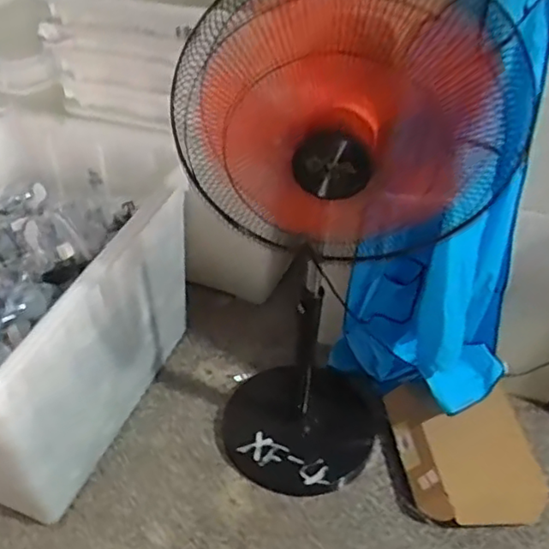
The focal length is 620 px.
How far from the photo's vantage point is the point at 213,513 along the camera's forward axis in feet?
5.204

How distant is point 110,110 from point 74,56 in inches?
6.71

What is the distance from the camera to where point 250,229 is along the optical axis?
1108 millimetres

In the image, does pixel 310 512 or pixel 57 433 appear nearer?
pixel 57 433

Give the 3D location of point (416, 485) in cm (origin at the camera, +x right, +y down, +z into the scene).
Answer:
(37.4, 56.1, 163.8)

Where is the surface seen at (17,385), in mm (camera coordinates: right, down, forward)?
(-506, 218, 1147)

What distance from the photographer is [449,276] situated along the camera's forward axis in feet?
4.620

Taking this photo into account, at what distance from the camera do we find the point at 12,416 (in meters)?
1.190

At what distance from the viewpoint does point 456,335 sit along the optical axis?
1603 mm

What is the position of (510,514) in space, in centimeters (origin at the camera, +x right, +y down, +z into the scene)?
(62.6, 64.5, 167.3)

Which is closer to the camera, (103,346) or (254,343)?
(103,346)

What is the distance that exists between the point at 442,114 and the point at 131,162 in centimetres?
100.0

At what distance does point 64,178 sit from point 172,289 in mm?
471

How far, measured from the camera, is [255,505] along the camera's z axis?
5.264ft

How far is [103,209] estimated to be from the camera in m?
1.698

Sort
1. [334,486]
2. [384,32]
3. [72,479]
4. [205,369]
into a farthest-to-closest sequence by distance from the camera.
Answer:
[205,369]
[334,486]
[72,479]
[384,32]

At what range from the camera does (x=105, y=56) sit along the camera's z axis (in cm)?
165.5

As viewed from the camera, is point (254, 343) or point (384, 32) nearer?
point (384, 32)

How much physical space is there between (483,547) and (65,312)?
46.59 inches

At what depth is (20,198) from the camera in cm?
176.1

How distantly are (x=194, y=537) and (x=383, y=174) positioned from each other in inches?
39.25

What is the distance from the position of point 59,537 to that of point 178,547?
317 millimetres

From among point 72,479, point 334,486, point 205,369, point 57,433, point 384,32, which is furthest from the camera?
point 205,369
